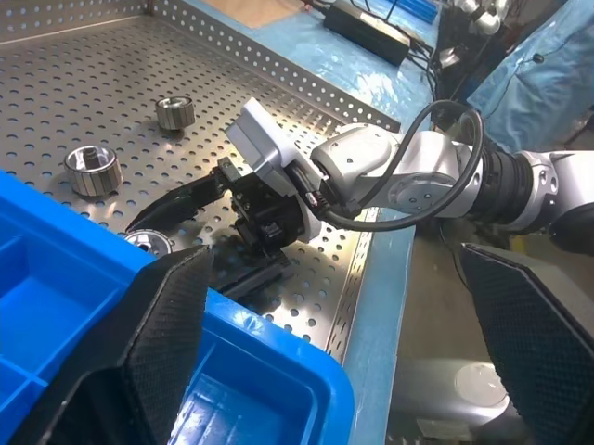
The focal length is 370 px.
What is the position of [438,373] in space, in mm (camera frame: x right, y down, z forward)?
(177, 185, 454)

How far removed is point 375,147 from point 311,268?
10.8 cm

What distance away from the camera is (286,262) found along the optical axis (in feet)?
0.823

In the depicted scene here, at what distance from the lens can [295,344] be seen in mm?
179

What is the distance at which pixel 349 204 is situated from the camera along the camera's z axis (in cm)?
25.9

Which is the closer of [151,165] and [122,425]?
[122,425]

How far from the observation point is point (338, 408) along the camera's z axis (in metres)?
0.166

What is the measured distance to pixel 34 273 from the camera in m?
0.198

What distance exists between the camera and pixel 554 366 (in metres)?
0.065

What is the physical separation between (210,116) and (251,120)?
21.2 centimetres

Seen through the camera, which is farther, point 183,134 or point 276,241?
point 183,134

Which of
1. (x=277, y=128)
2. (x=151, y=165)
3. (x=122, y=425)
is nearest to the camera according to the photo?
(x=122, y=425)

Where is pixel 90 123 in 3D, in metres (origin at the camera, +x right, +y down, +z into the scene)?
(-0.184, -0.092, 0.318)

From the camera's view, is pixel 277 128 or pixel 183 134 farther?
pixel 183 134

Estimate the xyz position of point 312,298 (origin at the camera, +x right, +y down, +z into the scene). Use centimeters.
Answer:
(1.1, 5.4, 27.7)

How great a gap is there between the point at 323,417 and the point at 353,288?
0.134m

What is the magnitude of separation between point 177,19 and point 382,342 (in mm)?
507

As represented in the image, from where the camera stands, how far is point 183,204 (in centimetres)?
25.8

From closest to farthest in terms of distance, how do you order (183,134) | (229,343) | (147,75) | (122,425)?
(122,425) < (229,343) < (183,134) < (147,75)

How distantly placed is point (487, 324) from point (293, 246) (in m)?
0.227

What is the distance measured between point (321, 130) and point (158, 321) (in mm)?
429

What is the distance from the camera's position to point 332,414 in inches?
6.43

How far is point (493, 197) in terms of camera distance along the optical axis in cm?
27.2
